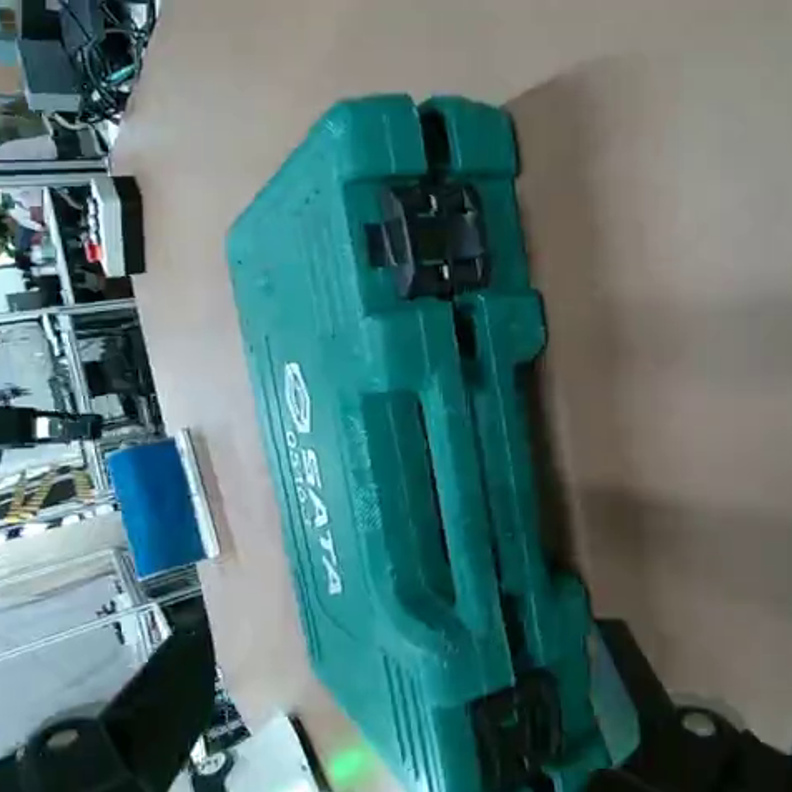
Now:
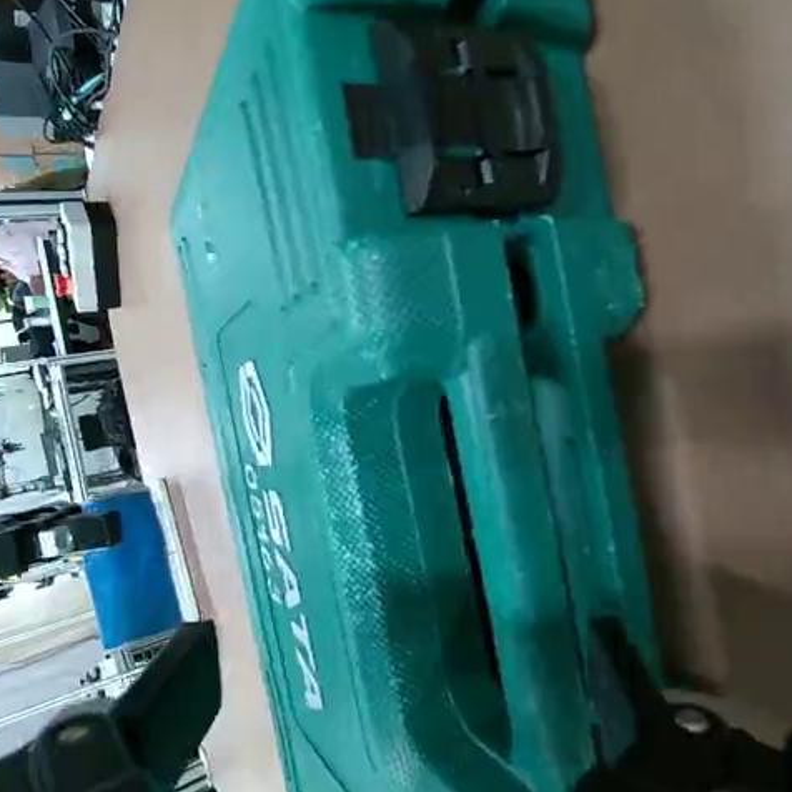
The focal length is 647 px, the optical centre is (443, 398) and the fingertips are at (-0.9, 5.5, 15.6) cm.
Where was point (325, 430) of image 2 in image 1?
[348, 414]
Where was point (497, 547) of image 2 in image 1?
[446, 486]
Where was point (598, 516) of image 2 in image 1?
[506, 468]
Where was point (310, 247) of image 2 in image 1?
[342, 310]
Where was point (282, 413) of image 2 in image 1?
[318, 400]
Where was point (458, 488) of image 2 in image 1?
[427, 451]
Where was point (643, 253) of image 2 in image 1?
[545, 310]
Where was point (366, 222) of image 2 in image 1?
[376, 304]
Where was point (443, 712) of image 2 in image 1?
[417, 584]
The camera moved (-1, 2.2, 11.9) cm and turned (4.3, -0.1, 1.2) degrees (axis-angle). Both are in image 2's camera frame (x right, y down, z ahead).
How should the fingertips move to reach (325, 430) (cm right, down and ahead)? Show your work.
Match in image 1: (348, 414)
Lens distortion: small, but the parallax is too slight for a reliable depth
Estimated depth ≈ 18.6 cm
Right of the camera = (x − centre x) × depth ÷ focal length = (325 − 443) × 18.6 ÷ 647 = -3.4 cm
Down from the camera = (y − centre y) × depth ÷ focal length = (430 − 398) × 18.6 ÷ 647 = 0.9 cm
Offset = (right, down, depth) − fingertips = (-3.4, 0.9, 18.6) − (-0.9, 5.5, 15.6) = (-2.5, -4.6, 3.0) cm
Would closing now pinch that exact spot? no
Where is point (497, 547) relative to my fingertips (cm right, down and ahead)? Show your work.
Match in image 1: (446, 486)
Lens distortion: small
With the camera's turn undone = (446, 486) rotated by (-4.3, 0.1, -1.2) degrees = (450, 536)
Disparity in x = 450 − 497 = -47 px
Pixels from centre = 450 − 443 = 7 px
Depth = (focal length × move right − pixels from centre × move ahead) ÷ disparity = (647 × (-1) − 7 × 11.9) ÷ (-47) = (-647 − 83.3) ÷ (-47) = -730.3 ÷ (-47) = 15.5 cm
Right of the camera = (x − centre x) × depth ÷ focal length = (497 − 443) × 15.5 ÷ 647 = 1.3 cm
Down from the camera = (y − centre y) × depth ÷ focal length = (547 − 398) × 15.5 ÷ 647 = 3.6 cm
Offset = (right, down, depth) − fingertips = (1.3, 3.6, 15.5) − (-0.9, 5.5, 15.6) = (2.2, -1.9, -0.1) cm
Would closing now pinch that exact spot? no
